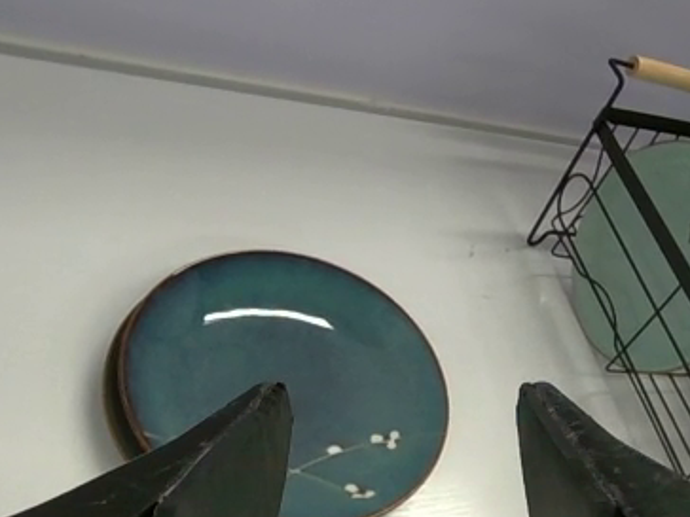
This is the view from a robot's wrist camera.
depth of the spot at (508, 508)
I'd estimate 493 mm.
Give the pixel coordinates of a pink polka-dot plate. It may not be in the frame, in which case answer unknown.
unknown
